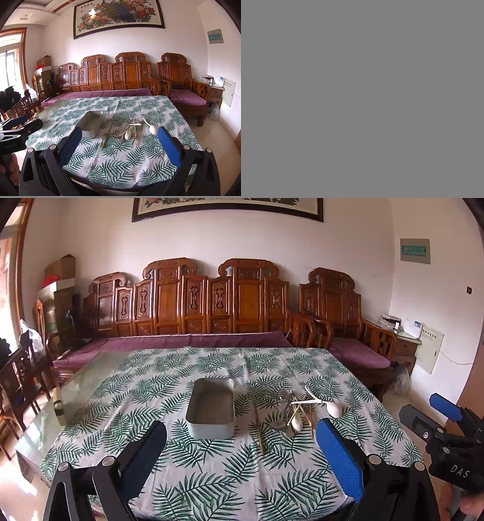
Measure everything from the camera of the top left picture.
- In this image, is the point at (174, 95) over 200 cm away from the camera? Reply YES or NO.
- NO
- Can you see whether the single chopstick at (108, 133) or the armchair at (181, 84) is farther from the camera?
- Looking at the single chopstick at (108, 133) and the armchair at (181, 84), the one further back is the armchair.
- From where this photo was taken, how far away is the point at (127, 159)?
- The estimated depth of the point at (127, 159) from the camera is 33.1 cm.
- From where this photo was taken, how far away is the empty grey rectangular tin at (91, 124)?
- The depth of the empty grey rectangular tin at (91, 124) is 57.8 cm.
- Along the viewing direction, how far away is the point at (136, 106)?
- The distance between the lens and the point at (136, 106) is 76.4 cm.
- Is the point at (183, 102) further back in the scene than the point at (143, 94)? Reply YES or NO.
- NO
